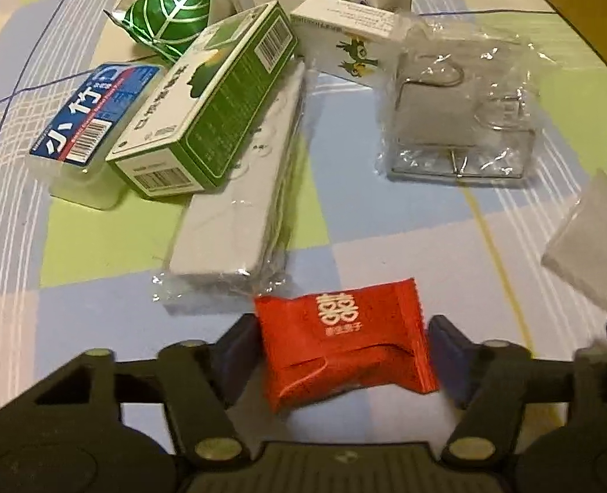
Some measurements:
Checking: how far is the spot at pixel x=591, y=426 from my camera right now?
2.3 inches
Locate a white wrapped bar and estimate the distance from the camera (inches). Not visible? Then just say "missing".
x=244, y=193, 6.5 inches
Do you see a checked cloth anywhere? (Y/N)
Y
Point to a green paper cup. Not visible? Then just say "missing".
missing
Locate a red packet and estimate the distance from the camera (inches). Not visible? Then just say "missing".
x=349, y=344, 5.3 inches
